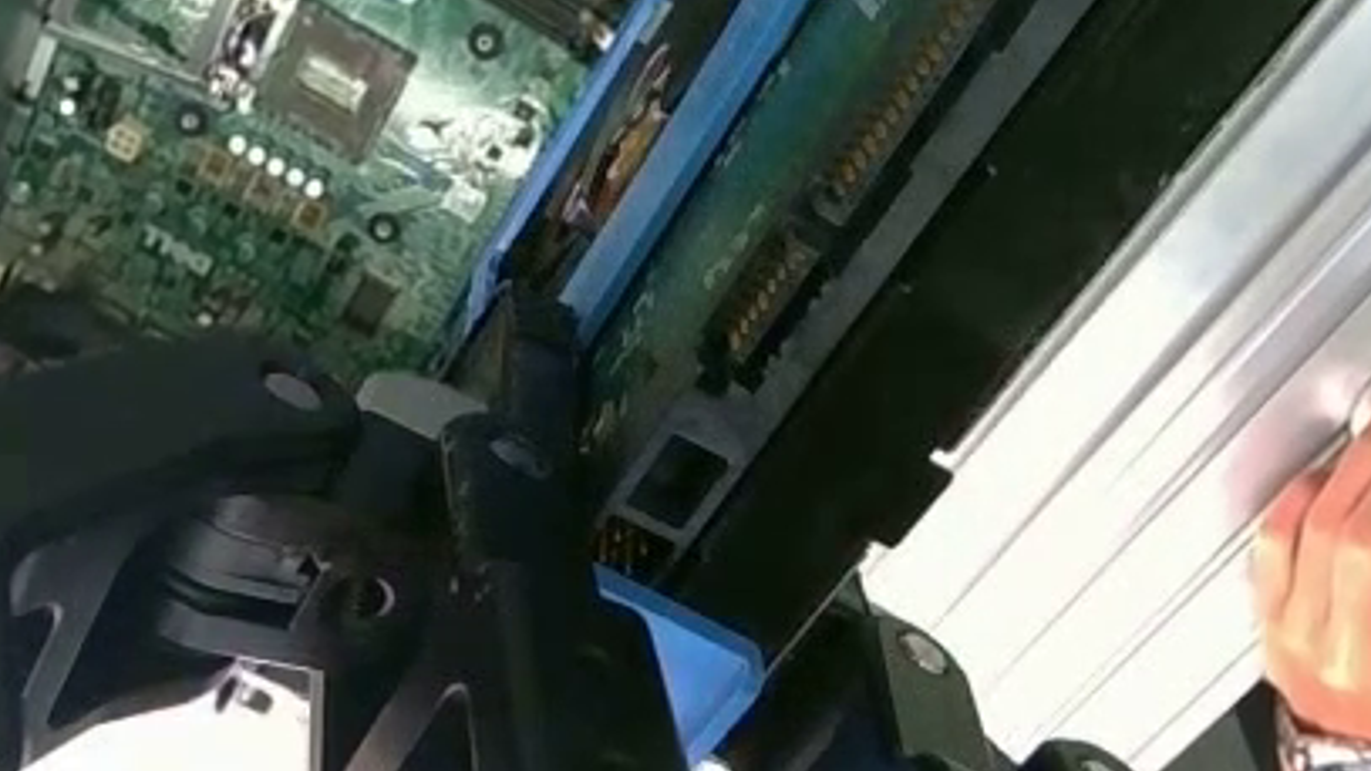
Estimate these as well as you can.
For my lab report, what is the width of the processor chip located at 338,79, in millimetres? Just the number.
41
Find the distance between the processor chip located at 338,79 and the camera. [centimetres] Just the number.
44.4
